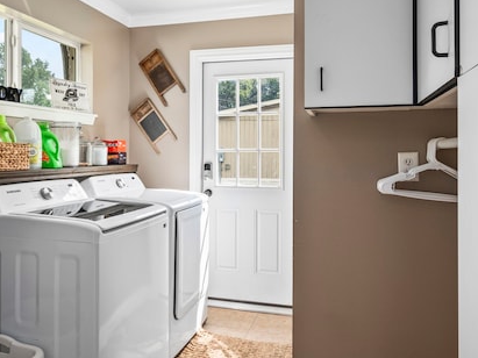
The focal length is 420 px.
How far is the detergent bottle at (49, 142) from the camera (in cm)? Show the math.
Endpoints: (46, 122), (50, 169)
Physical span ≈ 27.6 cm
Span in pixels = √((50 − 46)² + (169 − 122)²) = 47 px
Distance = focal length × physical span ÷ span in pixels = 420 × 27.6 ÷ 47 = 246.6 cm
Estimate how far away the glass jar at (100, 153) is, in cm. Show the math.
Endpoints: (98, 138), (98, 165)
Physical span ≈ 19.0 cm
Span in pixels = 165 − 138 = 27 px
Distance = focal length × physical span ÷ span in pixels = 420 × 19.0 ÷ 27 = 295.6 cm
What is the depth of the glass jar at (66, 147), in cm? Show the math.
Endpoints: (65, 122), (65, 166)
Physical span ≈ 28.5 cm
Span in pixels = 166 − 122 = 44 px
Distance = focal length × physical span ÷ span in pixels = 420 × 28.5 ÷ 44 = 272.0 cm
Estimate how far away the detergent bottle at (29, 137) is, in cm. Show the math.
Endpoints: (24, 117), (37, 169)
Physical span ≈ 29.6 cm
Span in pixels = √((37 − 24)² + (169 − 117)²) = 54 px
Distance = focal length × physical span ÷ span in pixels = 420 × 29.6 ÷ 54 = 230.2 cm
